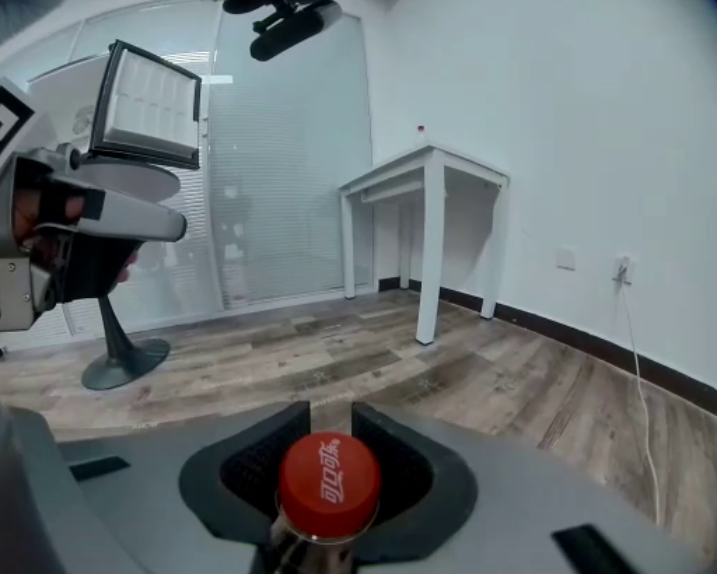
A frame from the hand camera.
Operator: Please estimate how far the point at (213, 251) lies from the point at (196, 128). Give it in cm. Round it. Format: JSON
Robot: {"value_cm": 67}
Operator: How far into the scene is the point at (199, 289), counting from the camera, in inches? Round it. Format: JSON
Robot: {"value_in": 41}
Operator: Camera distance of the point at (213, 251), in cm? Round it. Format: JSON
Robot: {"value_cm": 104}
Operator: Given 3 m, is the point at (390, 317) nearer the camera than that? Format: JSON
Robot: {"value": true}
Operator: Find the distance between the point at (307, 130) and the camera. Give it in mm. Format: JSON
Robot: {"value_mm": 1150}
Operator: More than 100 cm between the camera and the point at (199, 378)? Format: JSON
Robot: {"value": false}
